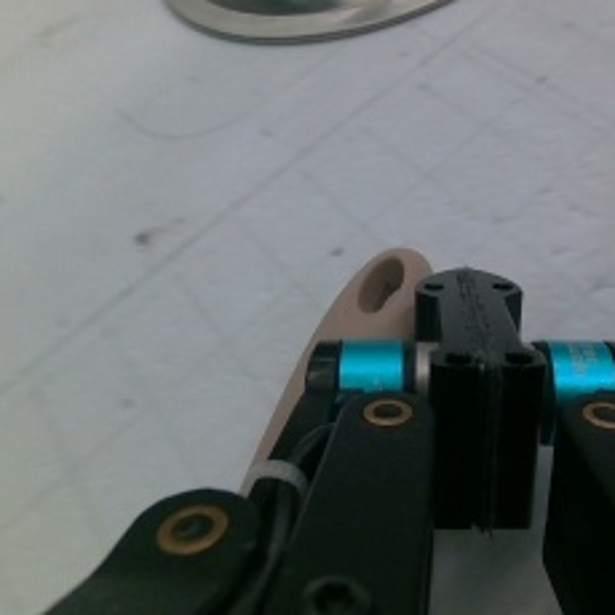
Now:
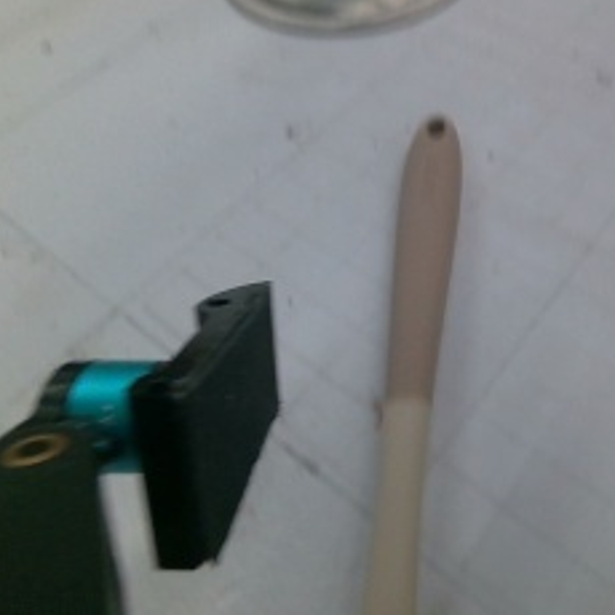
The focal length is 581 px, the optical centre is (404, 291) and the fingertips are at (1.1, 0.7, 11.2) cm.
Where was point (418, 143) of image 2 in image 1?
[339, 312]
